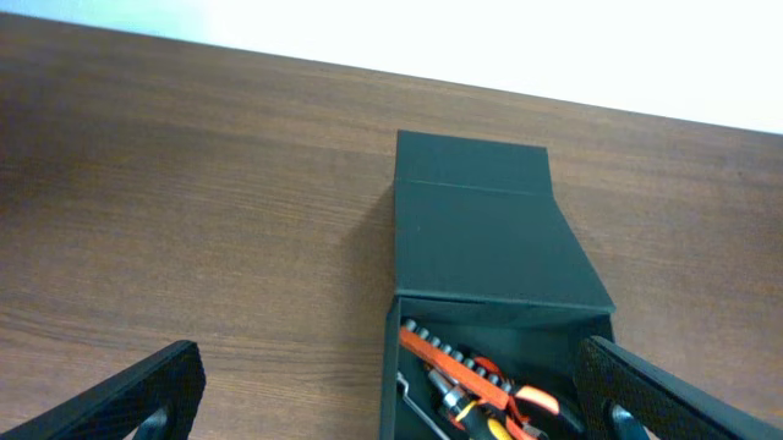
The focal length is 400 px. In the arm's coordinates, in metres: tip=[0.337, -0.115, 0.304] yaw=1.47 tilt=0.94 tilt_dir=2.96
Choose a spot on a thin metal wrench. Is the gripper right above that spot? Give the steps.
Thin metal wrench: pixel (431, 421)
Going straight down, the gripper lands at: (354, 409)
Error right in the picture: about 0.072 m
Error up in the picture: about -0.010 m
Picture right, in the arm's axes = (cos(yaw), sin(yaw)) = (cos(1.47), sin(1.47)) = (0.101, 0.995)
Picture up, in the arm's axes = (-sin(yaw), cos(yaw)) = (-0.995, 0.101)
Move = error right * picture right + error up * picture up = 0.072 * (0.101, 0.995) + (-0.010) * (-0.995, 0.101) = (0.017, 0.071) m
Target = tip + move = (0.337, -0.115) + (0.017, 0.071) = (0.354, -0.044) m
Distance to move = sqrt(0.017^2 + 0.071^2) = 0.073 m
Lined up (within 0.02 m)? 0.073 >= 0.02, so no
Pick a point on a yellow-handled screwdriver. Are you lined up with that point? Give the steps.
Yellow-handled screwdriver: pixel (469, 407)
Going straight down, the gripper lands at: (354, 409)
Error right in the picture: about 0.101 m
Error up in the picture: about 0.001 m
Picture right, in the arm's axes = (cos(yaw), sin(yaw)) = (cos(1.47), sin(1.47)) = (0.101, 0.995)
Picture up, in the arm's axes = (-sin(yaw), cos(yaw)) = (-0.995, 0.101)
Move = error right * picture right + error up * picture up = 0.101 * (0.101, 0.995) + 0.001 * (-0.995, 0.101) = (0.009, 0.101) m
Target = tip + move = (0.337, -0.115) + (0.009, 0.101) = (0.346, -0.014) m
Distance to move = sqrt(0.009^2 + 0.101^2) = 0.101 m
Lined up (within 0.02 m)? 0.101 >= 0.02, so no
